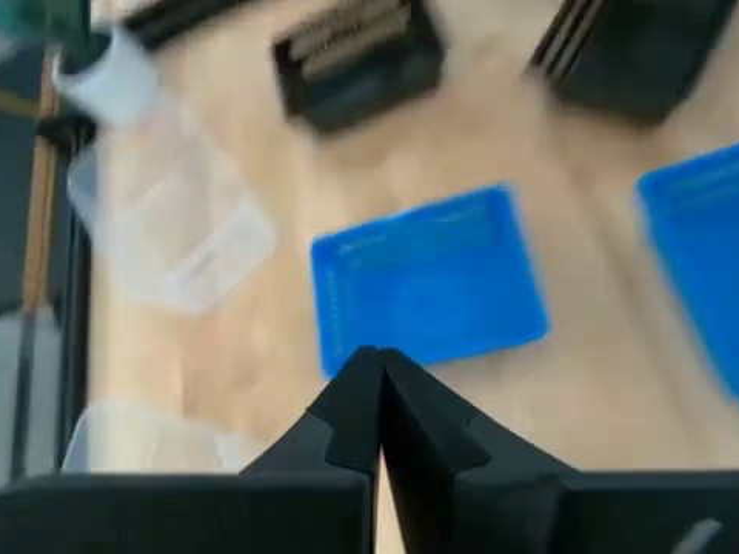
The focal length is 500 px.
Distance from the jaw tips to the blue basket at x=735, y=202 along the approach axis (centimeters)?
24.2 centimeters

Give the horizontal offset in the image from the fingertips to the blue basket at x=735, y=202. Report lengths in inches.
10.2 inches to the right

